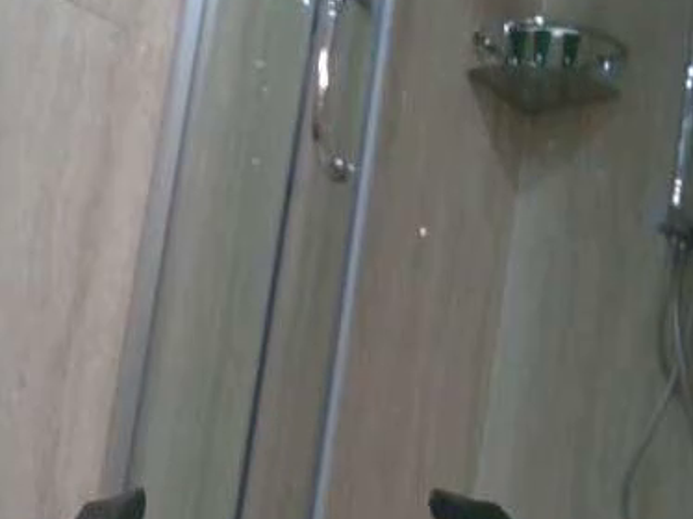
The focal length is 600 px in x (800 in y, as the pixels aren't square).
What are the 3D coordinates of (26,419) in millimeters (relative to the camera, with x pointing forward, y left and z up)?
(830, 474, -178)

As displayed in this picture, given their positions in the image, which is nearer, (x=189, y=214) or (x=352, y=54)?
(x=352, y=54)

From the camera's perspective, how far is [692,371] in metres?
1.117

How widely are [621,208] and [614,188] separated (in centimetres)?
3.8

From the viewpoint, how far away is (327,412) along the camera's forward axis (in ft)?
1.923

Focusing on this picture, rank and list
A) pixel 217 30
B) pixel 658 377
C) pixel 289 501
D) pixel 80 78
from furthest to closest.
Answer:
pixel 658 377, pixel 217 30, pixel 80 78, pixel 289 501

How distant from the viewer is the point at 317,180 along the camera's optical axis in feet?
2.091

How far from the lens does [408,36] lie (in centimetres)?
127.0

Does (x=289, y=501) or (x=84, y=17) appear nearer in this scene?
(x=289, y=501)

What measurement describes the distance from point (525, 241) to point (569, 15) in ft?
1.286

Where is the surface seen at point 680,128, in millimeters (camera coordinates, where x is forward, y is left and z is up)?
(1200, -595, 173)

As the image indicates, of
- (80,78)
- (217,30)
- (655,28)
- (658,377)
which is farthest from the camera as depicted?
(655,28)

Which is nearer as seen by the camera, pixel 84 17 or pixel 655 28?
pixel 84 17

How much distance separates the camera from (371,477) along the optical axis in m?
1.226

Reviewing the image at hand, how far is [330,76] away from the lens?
2.047ft

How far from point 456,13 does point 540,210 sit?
14.77 inches

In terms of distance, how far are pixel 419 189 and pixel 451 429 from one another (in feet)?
1.305

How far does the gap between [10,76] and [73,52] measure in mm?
96

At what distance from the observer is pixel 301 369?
61.0cm

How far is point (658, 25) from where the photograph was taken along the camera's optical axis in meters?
1.303

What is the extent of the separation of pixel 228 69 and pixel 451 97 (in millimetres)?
554

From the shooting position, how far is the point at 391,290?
126.4 cm

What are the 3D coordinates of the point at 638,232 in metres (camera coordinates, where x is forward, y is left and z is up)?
(1.246, -0.548, 0.035)
